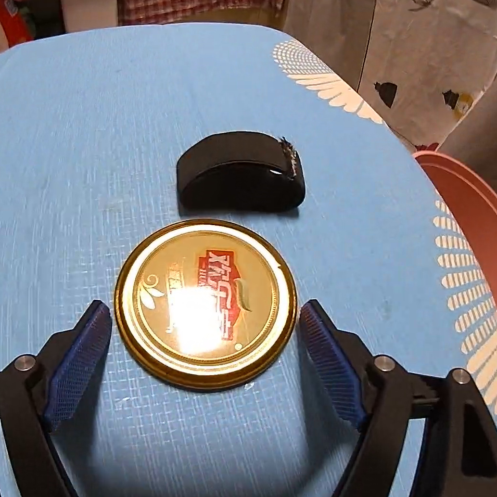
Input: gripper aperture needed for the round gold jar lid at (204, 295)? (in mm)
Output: 76 mm
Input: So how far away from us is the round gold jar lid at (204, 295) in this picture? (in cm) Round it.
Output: 12 cm
